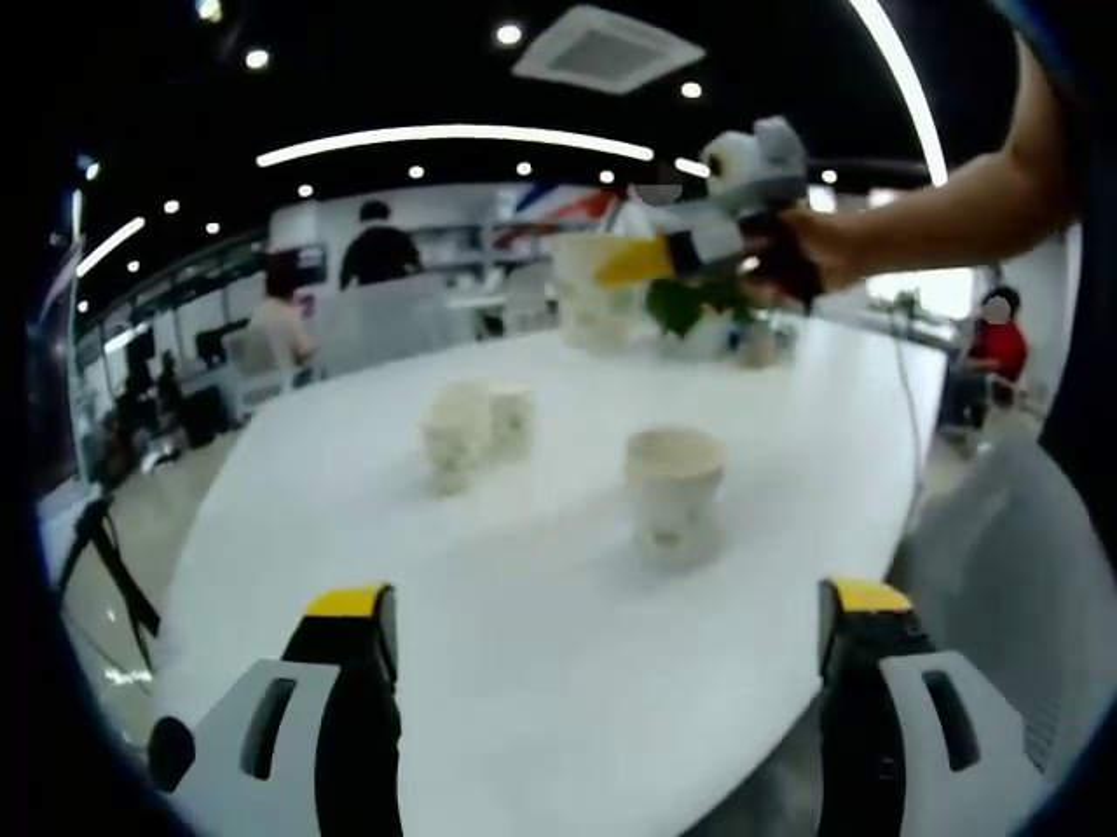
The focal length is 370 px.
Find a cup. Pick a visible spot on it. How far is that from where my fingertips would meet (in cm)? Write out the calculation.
Where the fingertips would meet: pixel (587, 571), depth ≈ 12.4 cm
Cup: pixel (685, 518), depth ≈ 25.0 cm
Forward = object depth - fingertip depth = 25.0 - 12.4 = 12.6 cm
Right of the fingertips ≈ 6.5 cm
Down from the fingertips ≈ 1.3 cm
Distance = √(forward² + right² + down²) = √(12.6² + 6.5² + 1.3²) = 14.2 cm
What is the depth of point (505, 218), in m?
4.745
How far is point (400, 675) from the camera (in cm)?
17.8
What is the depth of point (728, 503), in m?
0.346
